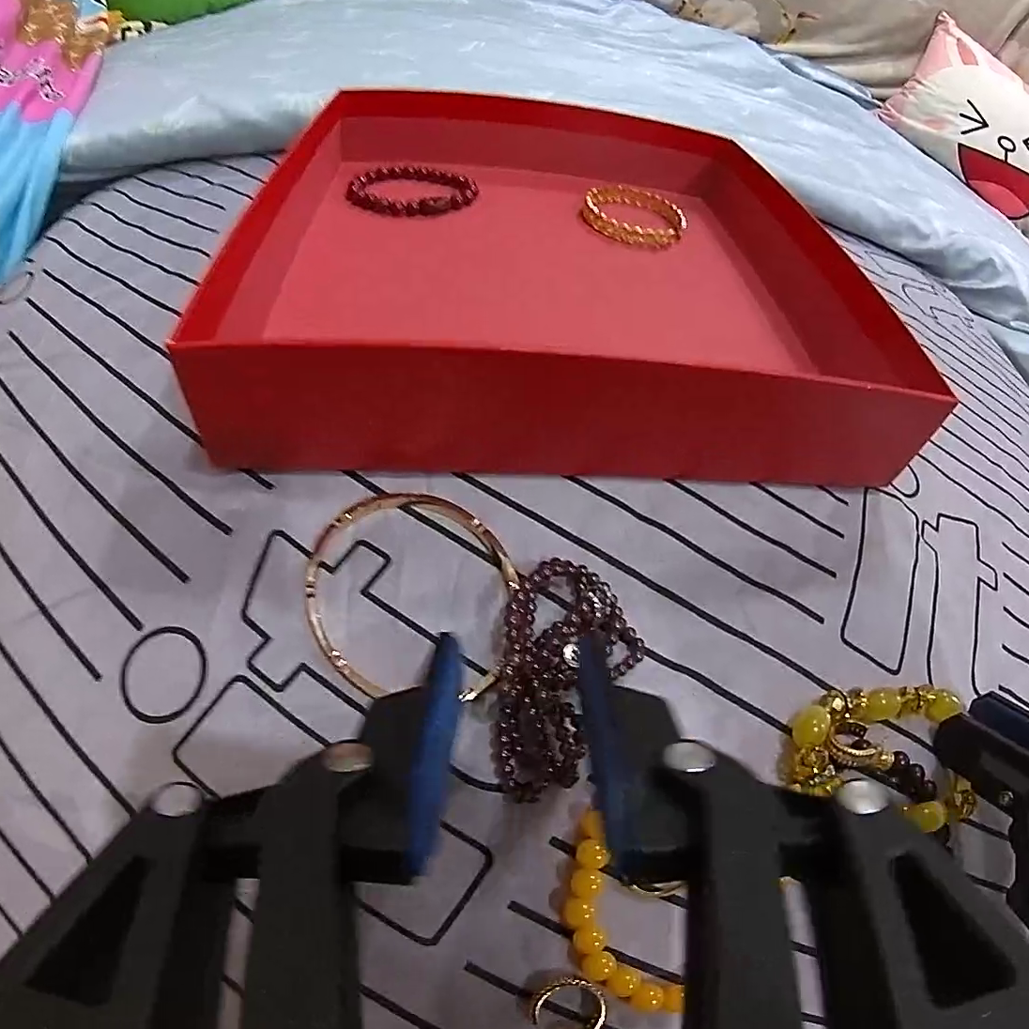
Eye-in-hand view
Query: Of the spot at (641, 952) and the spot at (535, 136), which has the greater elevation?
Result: the spot at (535, 136)
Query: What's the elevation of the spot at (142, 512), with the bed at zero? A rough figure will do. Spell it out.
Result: zero inches
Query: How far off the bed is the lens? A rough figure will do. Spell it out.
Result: five inches
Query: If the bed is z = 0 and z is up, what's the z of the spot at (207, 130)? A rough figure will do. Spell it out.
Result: one inch
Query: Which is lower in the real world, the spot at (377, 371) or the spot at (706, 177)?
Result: the spot at (706, 177)
